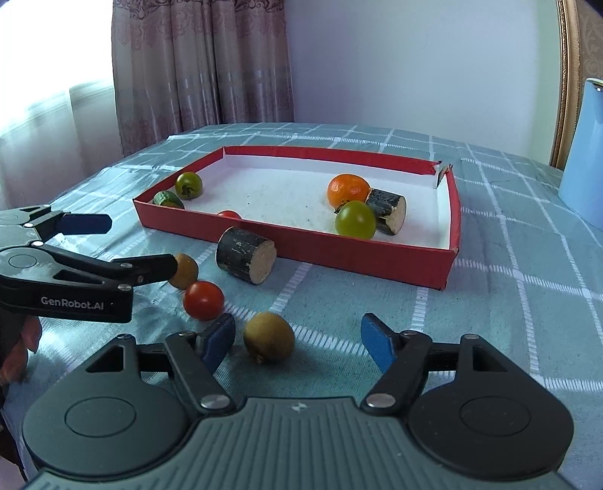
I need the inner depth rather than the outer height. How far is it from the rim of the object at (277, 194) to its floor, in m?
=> 0.032
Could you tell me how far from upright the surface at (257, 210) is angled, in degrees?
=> 89
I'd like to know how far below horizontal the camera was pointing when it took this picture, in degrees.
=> 35
